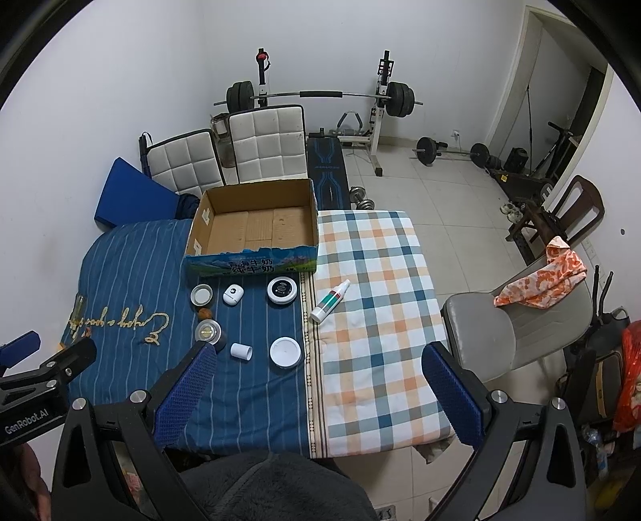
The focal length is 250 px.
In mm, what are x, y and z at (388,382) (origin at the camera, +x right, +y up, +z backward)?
(158, -254, -504)

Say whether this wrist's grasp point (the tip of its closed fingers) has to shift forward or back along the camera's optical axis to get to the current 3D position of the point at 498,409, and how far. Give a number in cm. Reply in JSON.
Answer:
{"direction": "back", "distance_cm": 7.1}

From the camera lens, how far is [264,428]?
1.446ft

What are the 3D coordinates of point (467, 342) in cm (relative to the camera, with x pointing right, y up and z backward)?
(58.4, -28.0, -81.2)

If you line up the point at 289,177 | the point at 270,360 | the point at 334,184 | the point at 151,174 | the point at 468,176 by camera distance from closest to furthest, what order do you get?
the point at 270,360 → the point at 151,174 → the point at 289,177 → the point at 334,184 → the point at 468,176

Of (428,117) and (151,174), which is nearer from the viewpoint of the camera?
(151,174)

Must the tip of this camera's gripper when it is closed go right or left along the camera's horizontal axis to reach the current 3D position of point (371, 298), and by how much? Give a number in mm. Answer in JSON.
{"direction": "right", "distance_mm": 133}

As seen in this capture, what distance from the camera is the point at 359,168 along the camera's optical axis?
205.3 centimetres

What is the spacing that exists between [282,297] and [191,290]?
0.865 feet

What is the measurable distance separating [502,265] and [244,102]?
235.1 cm

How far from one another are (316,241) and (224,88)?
6.536 feet

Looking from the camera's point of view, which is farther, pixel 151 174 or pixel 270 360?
pixel 151 174

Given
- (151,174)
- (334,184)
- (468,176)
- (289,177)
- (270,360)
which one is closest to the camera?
(270,360)

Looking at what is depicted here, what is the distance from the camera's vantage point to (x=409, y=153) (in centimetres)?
225.3

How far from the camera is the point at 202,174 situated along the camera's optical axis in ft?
3.578

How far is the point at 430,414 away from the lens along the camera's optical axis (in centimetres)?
45.8

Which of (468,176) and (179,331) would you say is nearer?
(179,331)

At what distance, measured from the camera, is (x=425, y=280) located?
64.3cm

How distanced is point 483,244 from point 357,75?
5.815 feet

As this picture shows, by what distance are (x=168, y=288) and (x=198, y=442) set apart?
424mm

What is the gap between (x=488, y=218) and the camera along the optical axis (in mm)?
1810

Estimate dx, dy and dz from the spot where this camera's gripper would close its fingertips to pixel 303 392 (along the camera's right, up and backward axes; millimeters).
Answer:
(-34, -230, -363)

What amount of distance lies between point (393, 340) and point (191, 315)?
0.511 meters

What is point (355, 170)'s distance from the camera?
2.029 m

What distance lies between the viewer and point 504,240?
1681 millimetres

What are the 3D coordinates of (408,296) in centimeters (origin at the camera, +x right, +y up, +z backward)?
(23.7, -6.8, -61.9)

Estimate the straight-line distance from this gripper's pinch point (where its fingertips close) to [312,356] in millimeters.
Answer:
438
